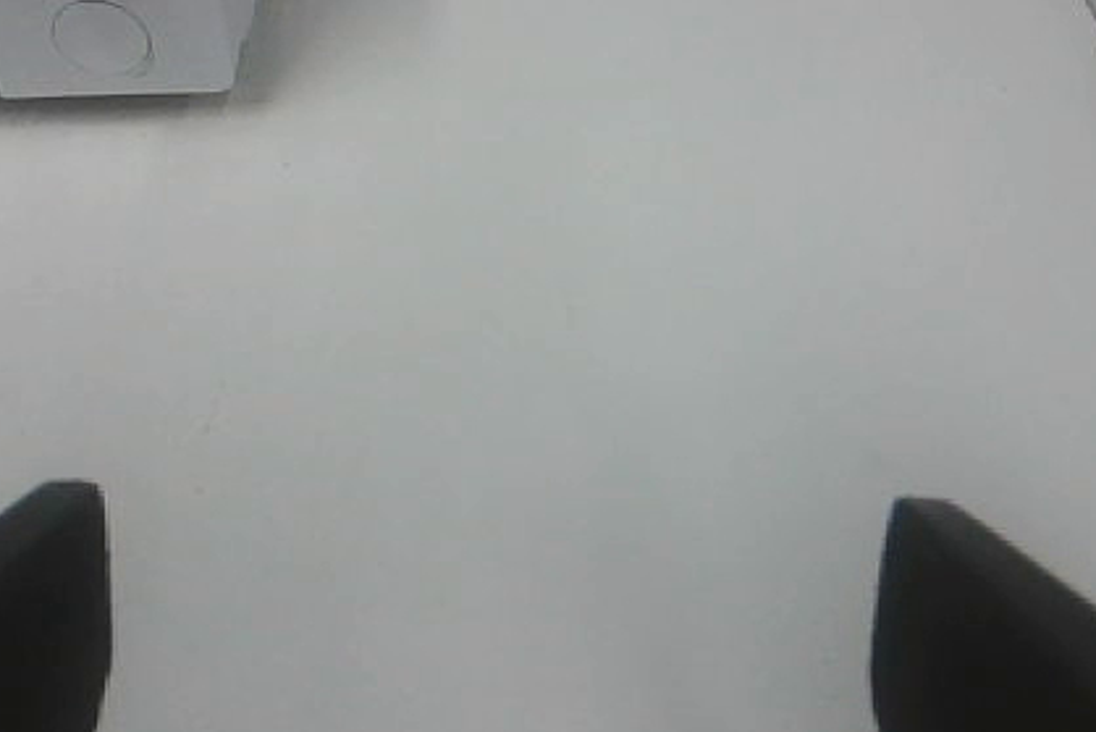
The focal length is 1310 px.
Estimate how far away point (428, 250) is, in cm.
48.0
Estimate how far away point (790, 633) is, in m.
0.38
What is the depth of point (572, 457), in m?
0.42
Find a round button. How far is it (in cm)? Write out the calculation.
Position in the image: (103, 40)
Endpoints: (53, 38), (148, 38)
Size in pixels = 148 - 53 = 95 px
Real size ≈ 3.5 cm
Distance from the camera = focal length · real size / size in pixels = 1310 · 3.5 / 95 = 48.3 cm
